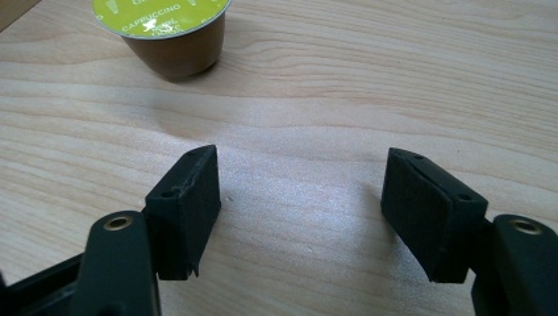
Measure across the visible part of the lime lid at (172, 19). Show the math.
Physical size ≈ 4.3 cm
Edge pixels: (98, 19), (215, 19)
Size in pixels = 215 − 98 = 117 px
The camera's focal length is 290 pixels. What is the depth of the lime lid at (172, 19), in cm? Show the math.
Depth = focal length × physical size ÷ size in pixels = 290 × 4.3 ÷ 117 = 10.7 cm
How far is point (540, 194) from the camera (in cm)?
11.0
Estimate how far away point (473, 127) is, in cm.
12.5
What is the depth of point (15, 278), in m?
0.091
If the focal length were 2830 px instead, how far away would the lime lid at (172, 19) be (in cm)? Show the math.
Depth = focal length × physical size ÷ size in pixels = 2830 × 4.3 ÷ 117 = 104.0 cm
